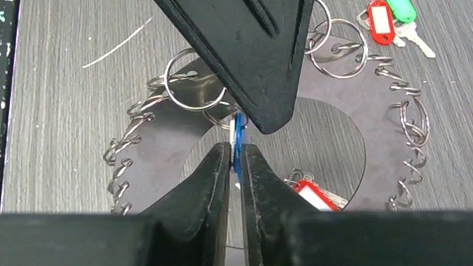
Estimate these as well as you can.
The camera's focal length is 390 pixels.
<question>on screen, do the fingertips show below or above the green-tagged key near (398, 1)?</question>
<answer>below</answer>
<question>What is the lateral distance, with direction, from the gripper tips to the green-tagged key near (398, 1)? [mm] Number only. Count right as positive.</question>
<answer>161</answer>
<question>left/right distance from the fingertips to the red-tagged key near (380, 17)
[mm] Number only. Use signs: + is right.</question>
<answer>139</answer>
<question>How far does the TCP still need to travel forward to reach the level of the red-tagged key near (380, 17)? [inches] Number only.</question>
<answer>8.9</answer>
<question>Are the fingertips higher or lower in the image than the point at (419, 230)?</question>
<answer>higher</answer>
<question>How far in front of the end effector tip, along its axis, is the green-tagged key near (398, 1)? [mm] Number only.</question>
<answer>246</answer>
